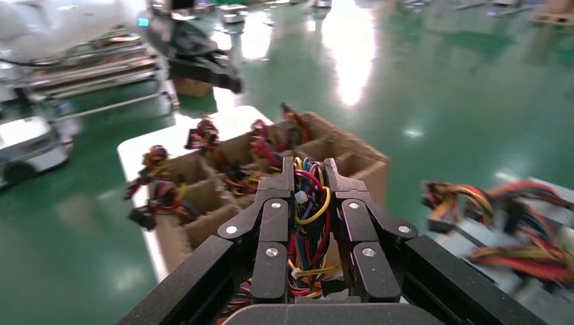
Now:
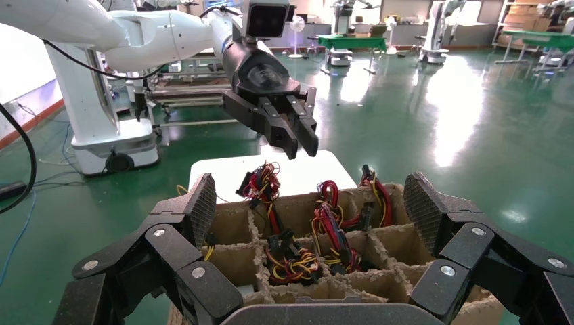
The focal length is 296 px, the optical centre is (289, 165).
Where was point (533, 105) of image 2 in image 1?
[410, 34]
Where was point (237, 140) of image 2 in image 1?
[150, 118]
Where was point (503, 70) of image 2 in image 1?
[385, 5]
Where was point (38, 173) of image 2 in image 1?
out of view
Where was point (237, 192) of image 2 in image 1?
[186, 147]
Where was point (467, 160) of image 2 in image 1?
[367, 92]
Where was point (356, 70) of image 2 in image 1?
[252, 25]
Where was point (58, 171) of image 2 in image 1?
out of view
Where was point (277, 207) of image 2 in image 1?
[222, 149]
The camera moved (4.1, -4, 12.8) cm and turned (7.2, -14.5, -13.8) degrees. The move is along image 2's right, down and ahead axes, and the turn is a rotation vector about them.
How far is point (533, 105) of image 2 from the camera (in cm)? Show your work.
Same point in image 1: (410, 34)
Lens distortion: small
With the camera's turn undone = (410, 34) rotated by (-7.2, 14.5, 13.8) degrees = (530, 104)
Parallax in x = 530 − 533 = -3 px, too small to triangulate
Depth by eye ≈ 434.6 cm
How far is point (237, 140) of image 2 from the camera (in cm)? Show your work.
Same point in image 1: (150, 118)
Lens distortion: small
With the camera's turn undone = (150, 118) rotated by (-7.2, 14.5, 13.8) degrees = (243, 137)
Parallax in x = 243 − 237 = 6 px, too small to triangulate
Depth by eye ≈ 315.7 cm
